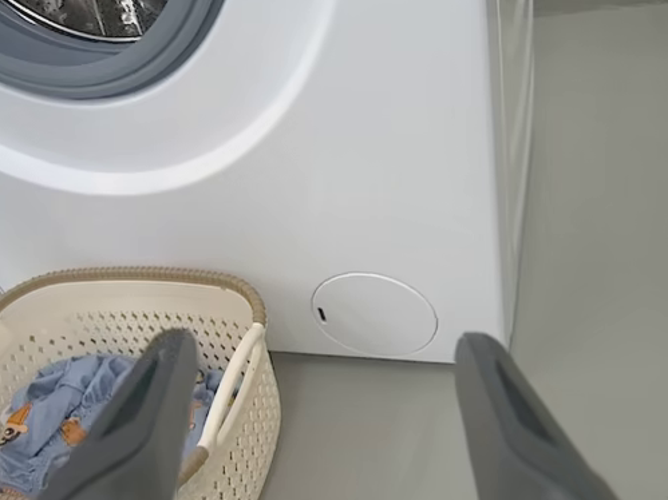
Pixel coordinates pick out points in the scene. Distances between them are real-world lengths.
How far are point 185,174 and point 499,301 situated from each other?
256 mm

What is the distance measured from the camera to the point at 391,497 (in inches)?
20.40

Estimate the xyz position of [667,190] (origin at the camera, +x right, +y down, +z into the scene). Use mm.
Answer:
(344, -63, 709)

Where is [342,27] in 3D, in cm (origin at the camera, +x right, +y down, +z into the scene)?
(0.5, -13.0, 38.9)

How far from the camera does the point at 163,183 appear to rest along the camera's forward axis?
20.48 inches

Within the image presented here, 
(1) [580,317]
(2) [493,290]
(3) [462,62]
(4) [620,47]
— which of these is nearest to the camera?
(3) [462,62]

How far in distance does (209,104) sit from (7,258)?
0.307 metres

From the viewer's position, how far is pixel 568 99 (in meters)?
0.875

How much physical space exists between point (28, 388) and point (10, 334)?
5.3 centimetres

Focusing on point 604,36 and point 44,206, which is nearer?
point 44,206

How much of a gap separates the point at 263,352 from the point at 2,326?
27.2 cm

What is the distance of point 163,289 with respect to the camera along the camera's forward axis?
23.26 inches

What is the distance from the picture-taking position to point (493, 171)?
434 millimetres

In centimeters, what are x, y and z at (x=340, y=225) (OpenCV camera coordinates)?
(0.5, -2.0, 49.6)

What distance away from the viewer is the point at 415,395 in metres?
0.583

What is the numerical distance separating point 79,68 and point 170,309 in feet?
0.732

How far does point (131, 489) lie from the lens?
0.082 m

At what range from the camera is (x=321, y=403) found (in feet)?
1.965

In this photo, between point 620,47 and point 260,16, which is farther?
point 620,47

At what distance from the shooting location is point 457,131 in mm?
417

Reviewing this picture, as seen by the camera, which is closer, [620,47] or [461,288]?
[461,288]

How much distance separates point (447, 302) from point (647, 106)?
47.3cm

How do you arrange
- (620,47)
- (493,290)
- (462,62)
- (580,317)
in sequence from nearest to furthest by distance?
(462,62)
(493,290)
(580,317)
(620,47)
